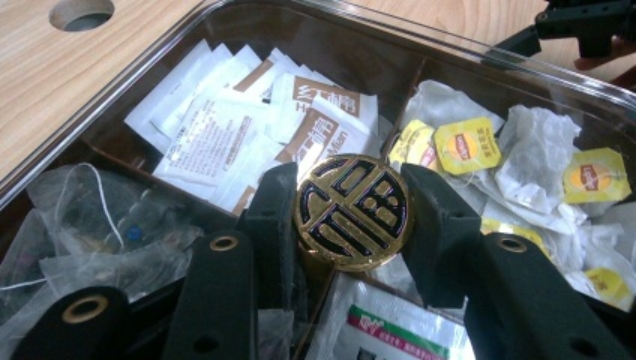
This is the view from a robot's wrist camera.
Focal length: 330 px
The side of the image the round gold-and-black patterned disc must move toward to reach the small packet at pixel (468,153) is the right.
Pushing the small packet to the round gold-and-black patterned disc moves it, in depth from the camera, closer
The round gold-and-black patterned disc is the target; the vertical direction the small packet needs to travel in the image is down.
